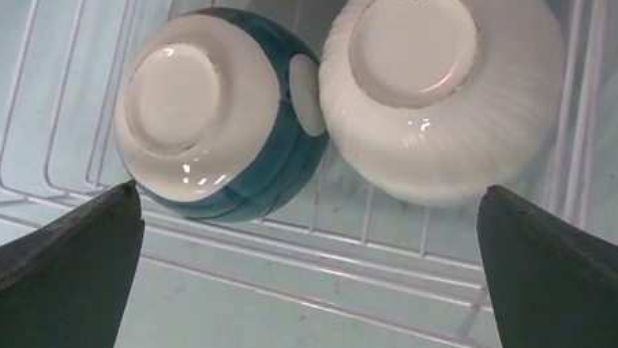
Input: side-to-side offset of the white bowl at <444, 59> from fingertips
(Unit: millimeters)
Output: Right by 52 millimeters.
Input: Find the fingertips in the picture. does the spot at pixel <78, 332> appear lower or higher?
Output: Lower.
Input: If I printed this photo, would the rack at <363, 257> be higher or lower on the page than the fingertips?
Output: Lower.
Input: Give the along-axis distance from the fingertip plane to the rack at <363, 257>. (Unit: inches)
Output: 2.5 inches.
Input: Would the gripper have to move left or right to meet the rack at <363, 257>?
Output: Right.
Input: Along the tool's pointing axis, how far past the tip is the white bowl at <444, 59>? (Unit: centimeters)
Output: 8.3 centimeters.
